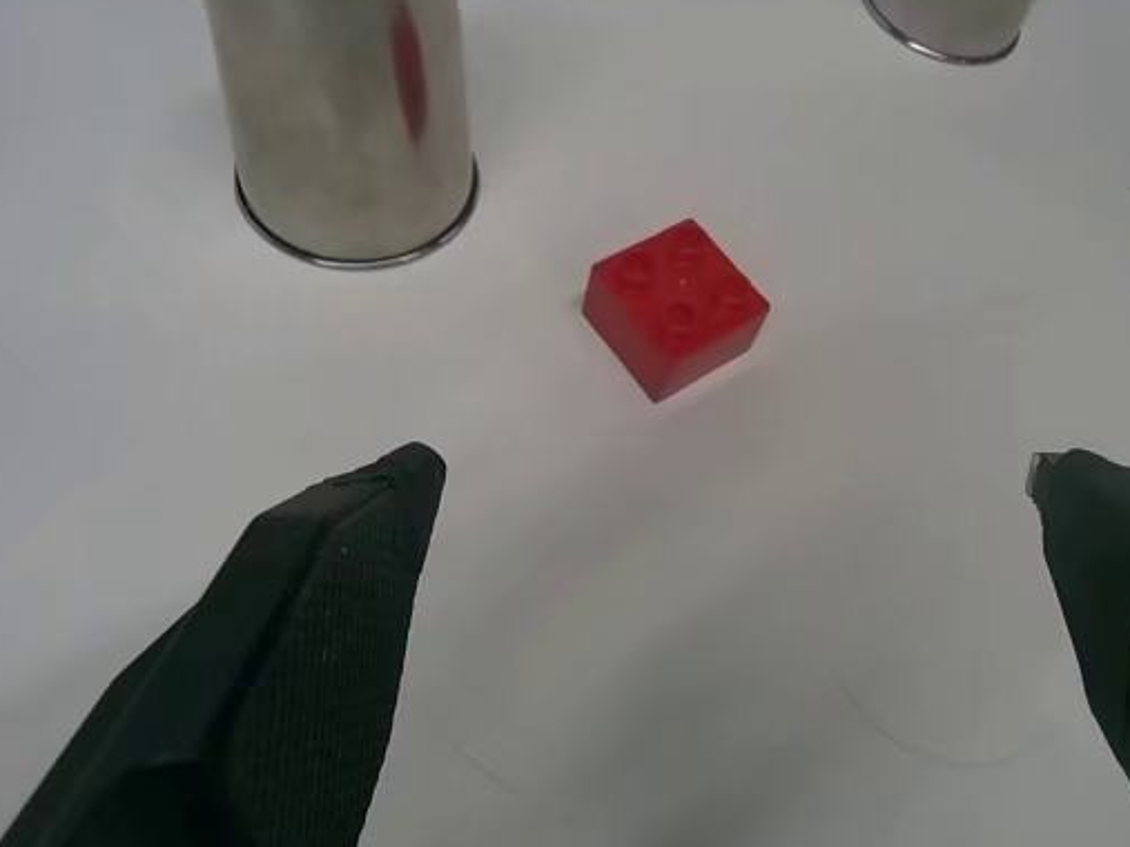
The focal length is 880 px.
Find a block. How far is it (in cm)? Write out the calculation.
Pixel: (676, 308)
Edge pixels: (626, 247), (721, 365)
Apparent span = √((721 − 626)² + (365 − 247)²) = 151 px
Physical span ≈ 3.7 cm
Distance from the camera = focal length × physical span ÷ apparent span = 880 × 3.7 ÷ 151 = 21.6 cm
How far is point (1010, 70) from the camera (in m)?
0.309
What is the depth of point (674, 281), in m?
0.213
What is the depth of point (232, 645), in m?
0.062
